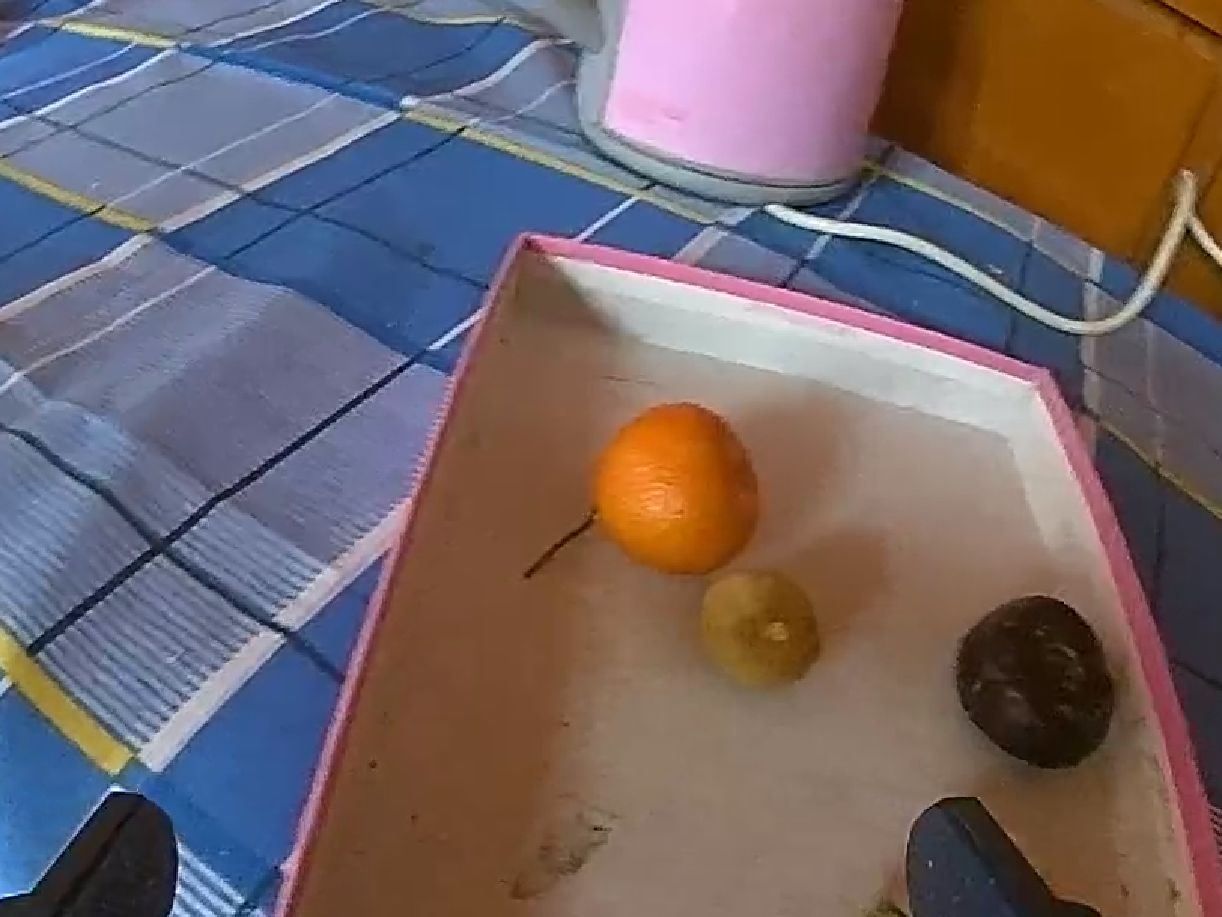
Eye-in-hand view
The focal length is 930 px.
Which is the closer of the two, the tray or the dark round fruit at (1033, 682)? Answer: dark round fruit
Before I do anything, I need to know how wide the small yellow-green fruit at (759, 630) is. (in millimetres) Number only. Answer: 27
I'd like the distance from the camera to the small yellow-green fruit at (759, 630). (in millimetres) Number only. Answer: 196
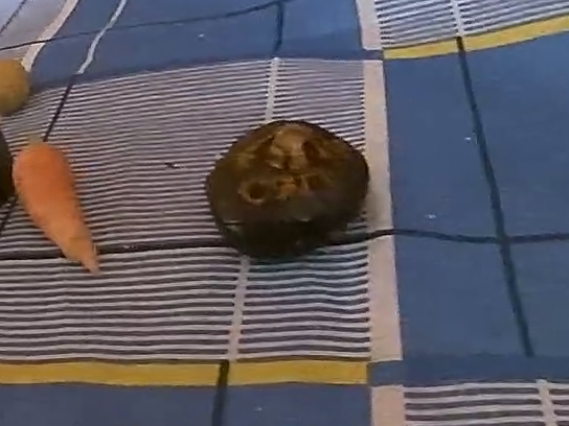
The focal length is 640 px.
Before I do anything, I need to know how wide the dark round fruit is. (in millimetres) Number only. Answer: 47
I'd like the distance from the camera to the carrot. (in millimetres) Number only. Answer: 189
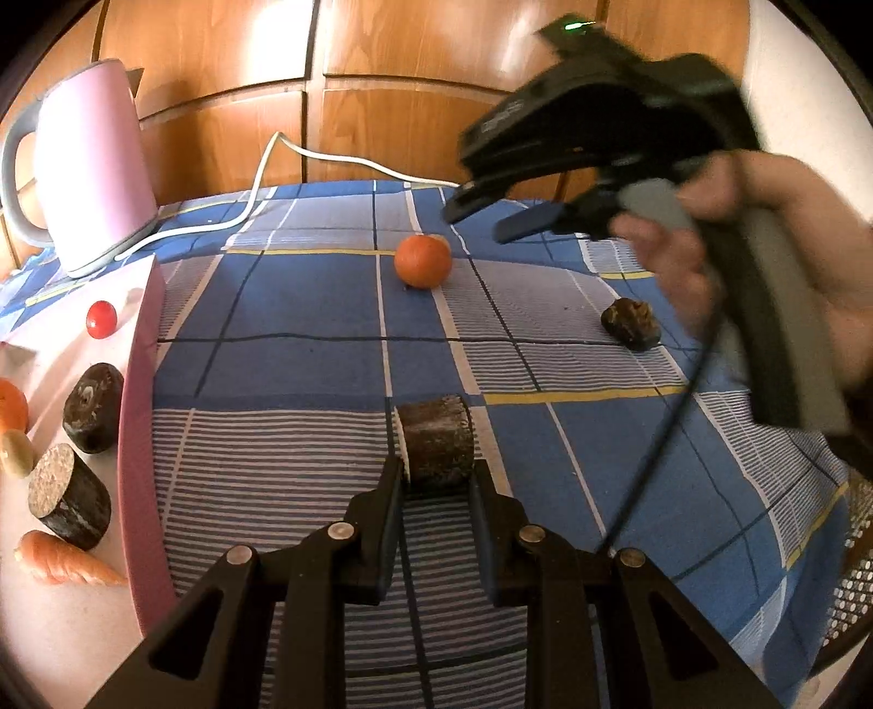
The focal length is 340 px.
Before I do anything, I need to know how wide the dark brown cylinder is. (in millimetres) Number only. Answer: 24
I'd like the distance from the camera to the dark brown cylinder. (in millimetres) Number only. Answer: 107
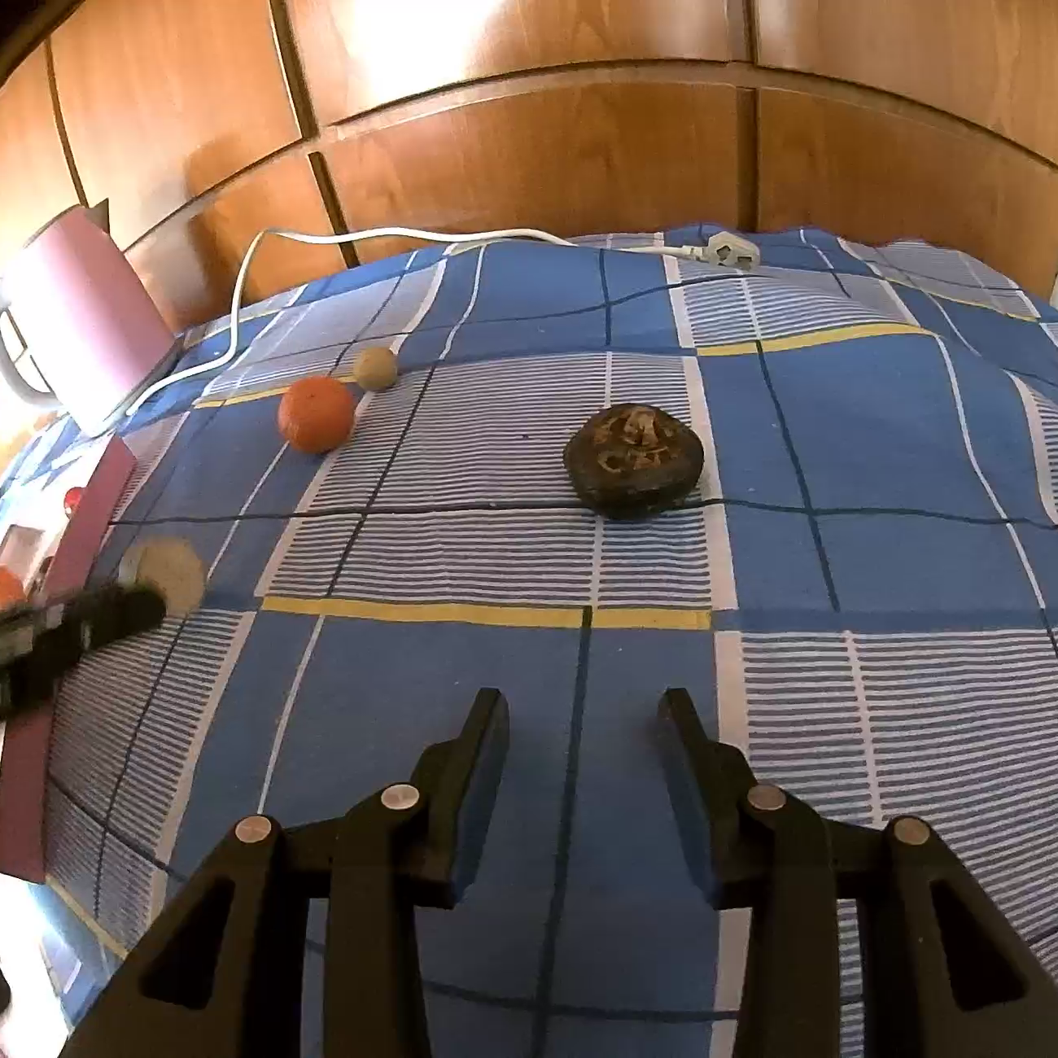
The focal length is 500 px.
Before I do anything, I need to know how wide the dark brown wrinkled fruit is. (in millimetres) Number only. Answer: 47
I'd like the distance from the camera to the dark brown wrinkled fruit. (in millimetres) Number only. Answer: 159
